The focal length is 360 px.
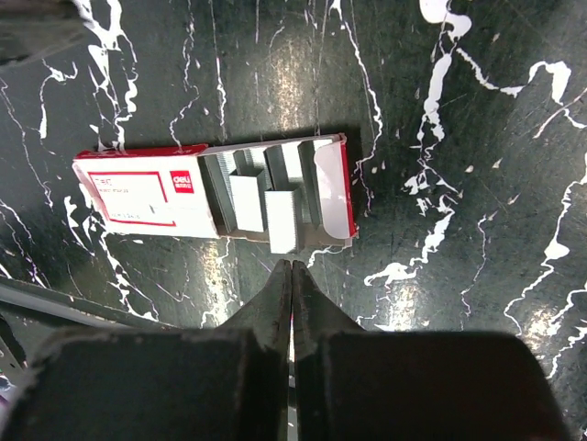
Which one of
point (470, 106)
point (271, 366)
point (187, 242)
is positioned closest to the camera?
point (271, 366)

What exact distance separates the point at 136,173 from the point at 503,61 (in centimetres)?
14.0

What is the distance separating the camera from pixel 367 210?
0.141 meters

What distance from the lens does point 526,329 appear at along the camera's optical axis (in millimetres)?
145

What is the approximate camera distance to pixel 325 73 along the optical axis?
4.72 inches

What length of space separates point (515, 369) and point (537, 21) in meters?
0.103

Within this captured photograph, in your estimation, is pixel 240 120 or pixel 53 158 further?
pixel 53 158

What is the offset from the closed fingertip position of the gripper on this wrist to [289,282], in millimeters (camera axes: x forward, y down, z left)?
(-31, 0, 1)

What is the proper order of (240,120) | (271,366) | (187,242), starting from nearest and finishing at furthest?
(271,366) → (240,120) → (187,242)

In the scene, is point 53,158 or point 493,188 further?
point 53,158

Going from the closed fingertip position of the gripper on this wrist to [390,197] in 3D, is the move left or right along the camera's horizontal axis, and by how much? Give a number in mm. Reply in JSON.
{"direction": "right", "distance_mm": 37}

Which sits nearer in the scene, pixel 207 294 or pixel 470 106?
pixel 470 106

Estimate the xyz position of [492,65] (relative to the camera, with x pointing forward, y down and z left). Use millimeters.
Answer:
(104, -46, -57)

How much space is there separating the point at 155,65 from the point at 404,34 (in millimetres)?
93

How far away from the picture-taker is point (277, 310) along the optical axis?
0.093 m

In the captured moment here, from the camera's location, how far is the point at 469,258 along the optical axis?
0.138 meters

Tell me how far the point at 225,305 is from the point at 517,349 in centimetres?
18.0

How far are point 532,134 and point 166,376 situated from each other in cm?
12.2

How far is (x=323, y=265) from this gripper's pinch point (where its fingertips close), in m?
0.019

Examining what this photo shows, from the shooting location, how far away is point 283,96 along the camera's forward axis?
5.05 inches

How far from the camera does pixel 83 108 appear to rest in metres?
0.161

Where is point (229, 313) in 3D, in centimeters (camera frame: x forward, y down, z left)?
(20.2, 5.0, 3.8)

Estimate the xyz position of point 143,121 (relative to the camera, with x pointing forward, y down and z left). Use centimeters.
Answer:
(15.4, -4.4, 6.6)

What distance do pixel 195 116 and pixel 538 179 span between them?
4.96 inches

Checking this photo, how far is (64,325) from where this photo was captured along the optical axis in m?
0.280

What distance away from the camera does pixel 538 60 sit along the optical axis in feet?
0.327

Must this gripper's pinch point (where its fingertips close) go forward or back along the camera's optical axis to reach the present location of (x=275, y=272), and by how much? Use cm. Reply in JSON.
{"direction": "back", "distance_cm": 1.9}
